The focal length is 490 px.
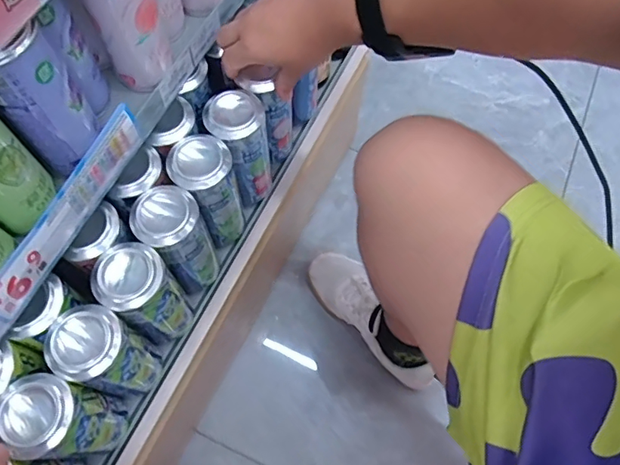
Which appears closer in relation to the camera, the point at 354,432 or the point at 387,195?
the point at 387,195

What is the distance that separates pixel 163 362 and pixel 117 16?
367mm

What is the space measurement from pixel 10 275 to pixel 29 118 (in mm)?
122

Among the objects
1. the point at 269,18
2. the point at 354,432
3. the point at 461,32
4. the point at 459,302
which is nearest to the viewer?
the point at 461,32

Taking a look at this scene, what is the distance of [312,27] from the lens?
1.439 ft

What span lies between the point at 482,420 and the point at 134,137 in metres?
0.39

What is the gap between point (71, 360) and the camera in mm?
414

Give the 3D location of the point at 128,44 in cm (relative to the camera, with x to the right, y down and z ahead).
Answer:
(-16.3, -16.8, 44.4)

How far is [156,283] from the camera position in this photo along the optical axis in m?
0.46

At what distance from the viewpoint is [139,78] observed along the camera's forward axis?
0.47 m

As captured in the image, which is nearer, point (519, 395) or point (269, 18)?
point (519, 395)

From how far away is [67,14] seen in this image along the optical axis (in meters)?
0.39

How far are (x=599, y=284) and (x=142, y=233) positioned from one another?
1.282ft

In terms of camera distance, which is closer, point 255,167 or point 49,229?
point 49,229

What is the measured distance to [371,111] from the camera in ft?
3.65

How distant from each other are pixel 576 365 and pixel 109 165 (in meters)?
0.41

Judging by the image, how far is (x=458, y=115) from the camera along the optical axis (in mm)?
1169

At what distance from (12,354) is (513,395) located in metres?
0.42

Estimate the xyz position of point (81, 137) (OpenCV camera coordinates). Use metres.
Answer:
(-0.191, -0.080, 0.416)

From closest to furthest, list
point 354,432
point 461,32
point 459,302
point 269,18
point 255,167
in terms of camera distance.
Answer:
1. point 461,32
2. point 459,302
3. point 269,18
4. point 255,167
5. point 354,432

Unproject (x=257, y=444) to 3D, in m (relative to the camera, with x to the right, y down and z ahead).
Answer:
(-0.086, 0.353, 0.821)

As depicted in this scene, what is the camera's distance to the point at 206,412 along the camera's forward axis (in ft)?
2.74

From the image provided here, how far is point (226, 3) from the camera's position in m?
0.59
